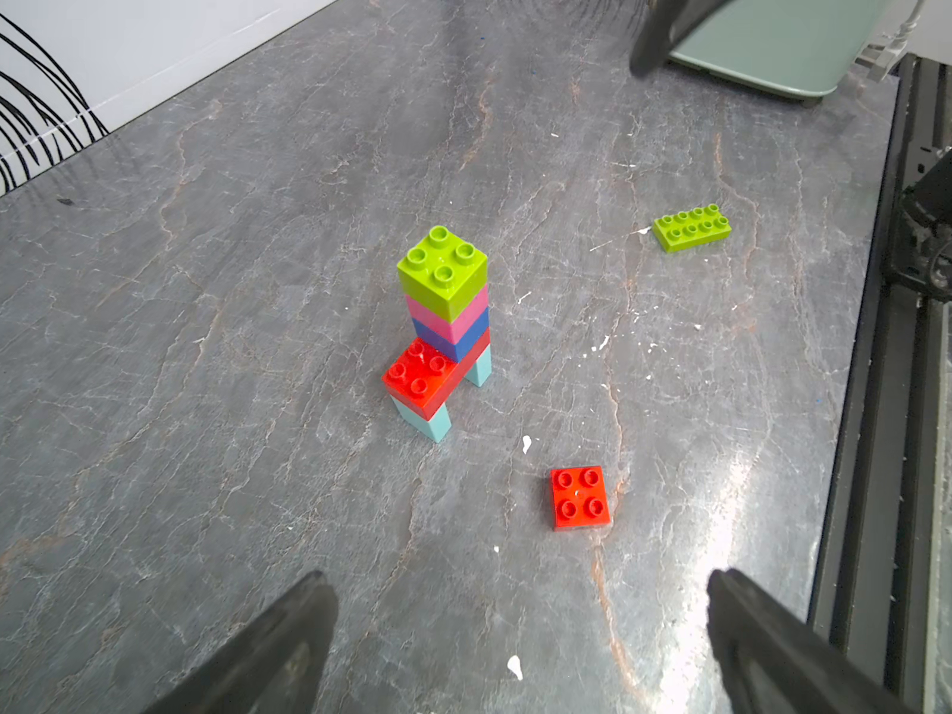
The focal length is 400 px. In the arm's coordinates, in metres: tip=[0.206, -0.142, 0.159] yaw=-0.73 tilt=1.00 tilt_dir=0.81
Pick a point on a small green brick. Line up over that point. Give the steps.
Small green brick: pixel (442, 269)
Spot straight below the gripper: (511, 600)
Error right in the image ≈ -0.036 m
Error up in the image ≈ 0.124 m
Image right, in the arm's axes = (cos(yaw), sin(yaw)) = (cos(-0.73), sin(-0.73)) = (0.745, -0.667)
Image up, in the arm's axes = (-sin(yaw), cos(yaw)) = (0.667, 0.745)
Move = error right · image right + error up · image up = -0.036 · (0.745, -0.667) + 0.124 · (0.667, 0.745) = (0.056, 0.116) m
Target = tip + move = (0.206, -0.142) + (0.056, 0.116) = (0.262, -0.026) m
Distance to move = √(0.056² + 0.116²) = 0.129 m
Lined up already (within 0.02 m)? 0.129 ≥ 0.02, so no
